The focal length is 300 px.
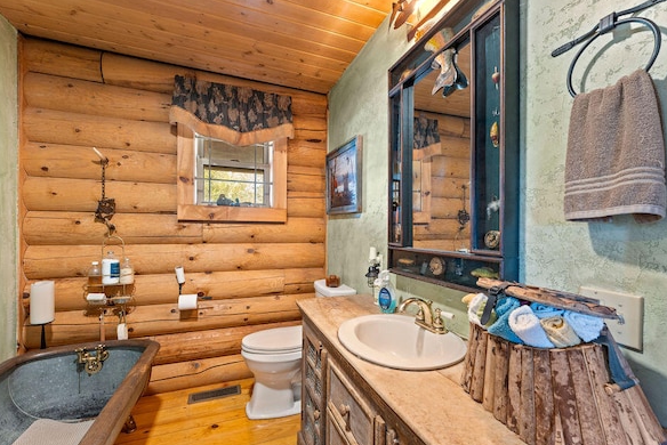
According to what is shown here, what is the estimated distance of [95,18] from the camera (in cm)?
196

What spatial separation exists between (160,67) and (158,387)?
2.54m

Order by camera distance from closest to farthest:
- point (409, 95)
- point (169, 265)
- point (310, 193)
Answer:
point (409, 95)
point (169, 265)
point (310, 193)

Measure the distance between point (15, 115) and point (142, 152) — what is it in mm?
742

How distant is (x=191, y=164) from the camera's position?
249 centimetres

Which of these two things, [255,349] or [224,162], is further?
[224,162]

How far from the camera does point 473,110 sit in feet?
3.71

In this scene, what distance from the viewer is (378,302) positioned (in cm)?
158

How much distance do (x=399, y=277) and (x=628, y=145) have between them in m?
1.17

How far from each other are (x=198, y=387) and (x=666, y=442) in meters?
2.73

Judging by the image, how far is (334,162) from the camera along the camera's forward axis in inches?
102

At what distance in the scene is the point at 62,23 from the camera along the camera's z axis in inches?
79.3

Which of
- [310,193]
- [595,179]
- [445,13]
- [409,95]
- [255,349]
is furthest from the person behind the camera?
[310,193]

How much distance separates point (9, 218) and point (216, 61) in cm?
179

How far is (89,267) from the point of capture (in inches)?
88.6

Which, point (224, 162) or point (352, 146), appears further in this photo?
point (224, 162)

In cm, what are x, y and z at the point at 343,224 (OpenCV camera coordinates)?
(9, 2, 248)

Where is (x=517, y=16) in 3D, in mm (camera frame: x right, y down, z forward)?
(630, -701, 1009)

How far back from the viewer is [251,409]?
81.4 inches

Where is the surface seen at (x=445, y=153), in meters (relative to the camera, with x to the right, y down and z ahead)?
(0.51, -0.31, 1.33)

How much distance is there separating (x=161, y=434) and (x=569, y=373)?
2.31 metres

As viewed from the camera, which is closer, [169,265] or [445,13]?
[445,13]

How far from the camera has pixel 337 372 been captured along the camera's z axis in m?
1.18
